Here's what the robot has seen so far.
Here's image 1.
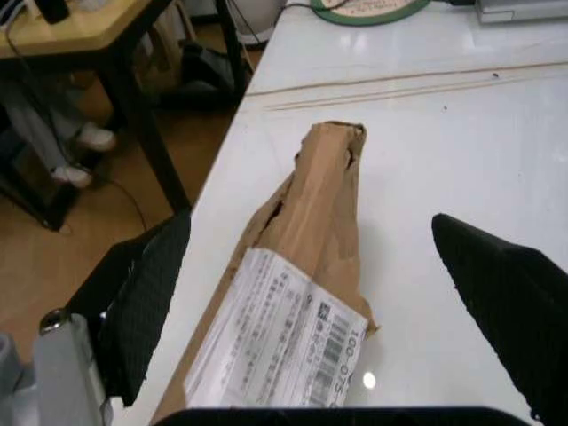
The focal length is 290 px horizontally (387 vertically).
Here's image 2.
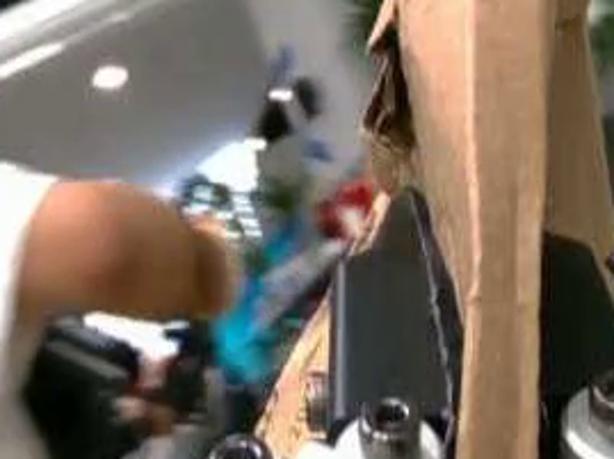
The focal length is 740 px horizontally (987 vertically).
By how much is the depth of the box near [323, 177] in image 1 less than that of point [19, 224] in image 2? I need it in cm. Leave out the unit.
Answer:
48.9
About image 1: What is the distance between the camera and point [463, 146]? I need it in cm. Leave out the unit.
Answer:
28.6
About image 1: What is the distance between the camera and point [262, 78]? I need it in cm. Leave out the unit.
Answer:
41.7
